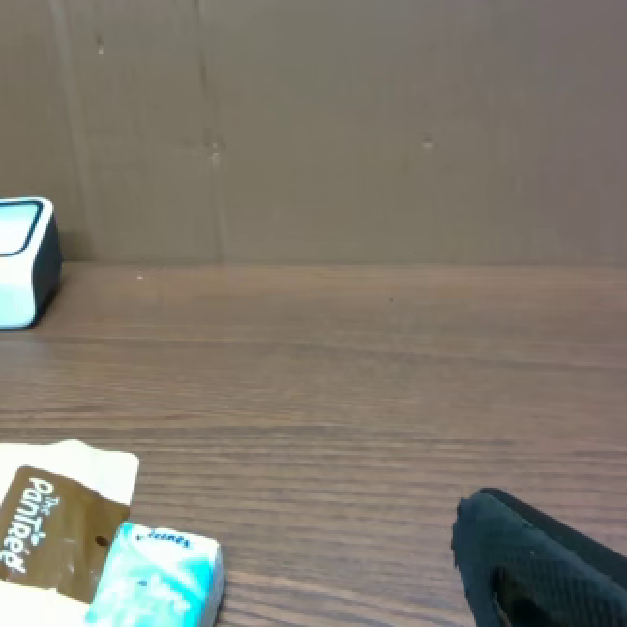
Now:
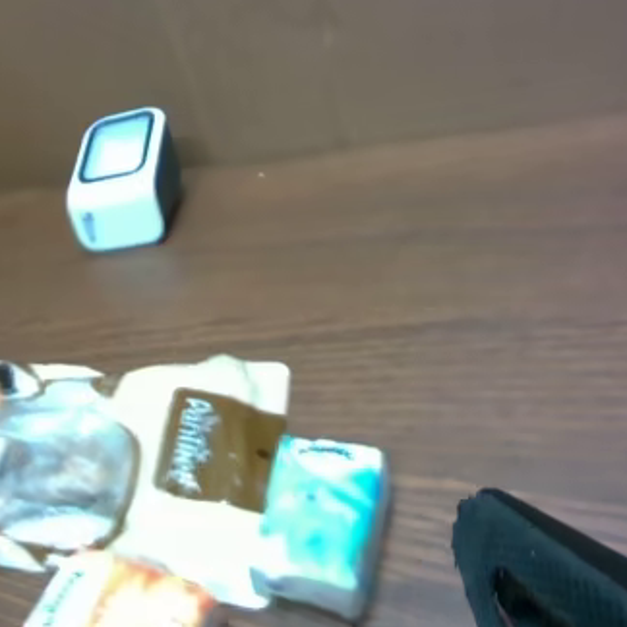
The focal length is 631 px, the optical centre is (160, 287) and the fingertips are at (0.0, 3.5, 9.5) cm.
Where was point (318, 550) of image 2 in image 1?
out of view
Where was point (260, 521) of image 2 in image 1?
[87, 609]
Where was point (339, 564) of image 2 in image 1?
out of view
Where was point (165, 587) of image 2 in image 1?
out of view
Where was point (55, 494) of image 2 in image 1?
out of view
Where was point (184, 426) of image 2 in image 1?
[23, 506]
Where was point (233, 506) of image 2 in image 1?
[61, 594]
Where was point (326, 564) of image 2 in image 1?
out of view
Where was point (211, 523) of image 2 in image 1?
[35, 611]
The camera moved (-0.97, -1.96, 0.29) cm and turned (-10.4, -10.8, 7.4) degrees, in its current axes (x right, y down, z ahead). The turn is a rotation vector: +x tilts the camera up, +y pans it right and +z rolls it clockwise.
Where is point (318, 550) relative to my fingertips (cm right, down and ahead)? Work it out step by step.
In image 1: out of view, so can't triangulate
Estimated depth ≈ 26.1 cm
Right of the camera = (x - centre x) × depth / focal length = (318 - 160) × 26.1 / 631 = 6.5 cm
Down from the camera = (y - centre y) × depth / focal length = (550 - 287) × 26.1 / 631 = 10.9 cm
From the fingertips = (right, down, depth) - fingertips = (6.5, 10.9, 26.1) - (0.0, 3.5, 9.5) = (6.5, 7.4, 16.6) cm
Would closing now pinch that exact spot? no
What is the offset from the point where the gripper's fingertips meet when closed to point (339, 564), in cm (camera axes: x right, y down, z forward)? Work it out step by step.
In image 1: out of view, so can't triangulate
Estimated depth ≈ 25.6 cm
Right of the camera = (x - centre x) × depth / focal length = (339 - 160) × 25.6 / 631 = 7.3 cm
Down from the camera = (y - centre y) × depth / focal length = (564 - 287) × 25.6 / 631 = 11.2 cm
From the fingertips = (right, down, depth) - fingertips = (7.3, 11.2, 25.6) - (0.0, 3.5, 9.5) = (7.3, 7.7, 16.1) cm
Would closing now pinch that exact spot? no
